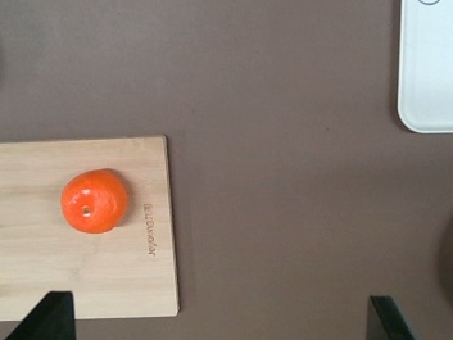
Must the jaws be moved left so they line up with the orange? (Y/N) Answer: Y
